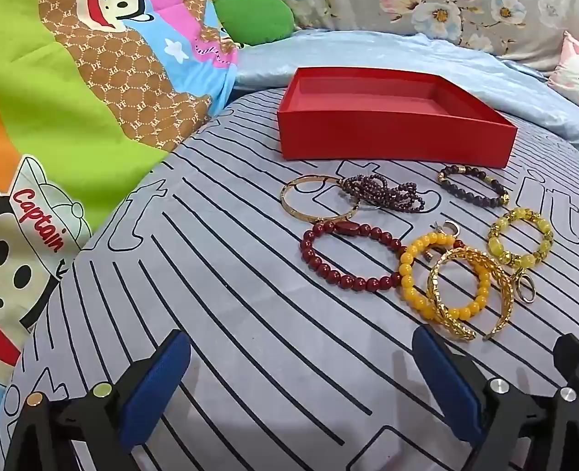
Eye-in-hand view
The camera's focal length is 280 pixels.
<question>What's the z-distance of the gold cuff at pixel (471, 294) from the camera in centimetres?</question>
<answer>Approx. 14.1 centimeters</answer>
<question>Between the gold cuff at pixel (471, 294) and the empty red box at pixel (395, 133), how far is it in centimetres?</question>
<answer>Approx. 15.4 centimeters</answer>
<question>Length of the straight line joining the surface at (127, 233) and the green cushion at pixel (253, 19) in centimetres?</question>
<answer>Approx. 100.1 centimeters</answer>
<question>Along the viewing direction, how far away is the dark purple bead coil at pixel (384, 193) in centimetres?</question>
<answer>Approx. 20.3 centimeters</answer>
